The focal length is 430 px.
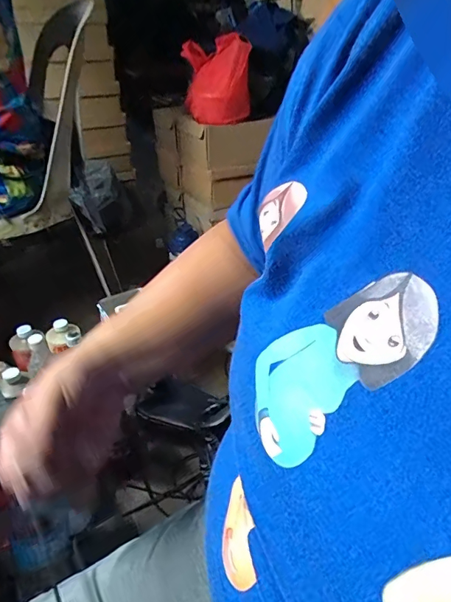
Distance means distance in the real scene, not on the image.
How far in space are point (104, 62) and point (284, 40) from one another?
895 mm

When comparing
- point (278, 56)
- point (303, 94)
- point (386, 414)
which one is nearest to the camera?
point (386, 414)

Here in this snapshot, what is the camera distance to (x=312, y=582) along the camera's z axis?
0.500ft

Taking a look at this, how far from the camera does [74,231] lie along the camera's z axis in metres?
1.50

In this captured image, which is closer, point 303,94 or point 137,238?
point 303,94

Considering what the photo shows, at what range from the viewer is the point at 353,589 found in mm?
136

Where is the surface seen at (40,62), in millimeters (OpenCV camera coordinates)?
(-487, -626, 1141)

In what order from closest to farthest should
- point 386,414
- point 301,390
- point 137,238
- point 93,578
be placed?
1. point 386,414
2. point 301,390
3. point 93,578
4. point 137,238

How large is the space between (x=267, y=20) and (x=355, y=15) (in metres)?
0.99

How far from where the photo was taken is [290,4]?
115.0 cm

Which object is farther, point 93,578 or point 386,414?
point 93,578

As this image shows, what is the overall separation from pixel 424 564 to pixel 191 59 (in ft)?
3.66

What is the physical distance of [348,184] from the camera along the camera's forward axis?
199 millimetres

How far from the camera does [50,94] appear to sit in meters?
1.19

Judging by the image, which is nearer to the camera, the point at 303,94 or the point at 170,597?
the point at 303,94

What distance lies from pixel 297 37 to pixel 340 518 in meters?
1.30

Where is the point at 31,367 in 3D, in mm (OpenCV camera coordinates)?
(-399, 135, 892)

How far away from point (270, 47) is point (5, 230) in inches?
29.00

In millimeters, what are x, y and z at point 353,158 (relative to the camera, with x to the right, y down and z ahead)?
(58, -65, 198)

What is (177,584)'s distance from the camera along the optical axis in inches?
11.75

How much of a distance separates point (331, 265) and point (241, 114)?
0.94m

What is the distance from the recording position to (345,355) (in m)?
0.17

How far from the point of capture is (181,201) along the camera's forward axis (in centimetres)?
126.8
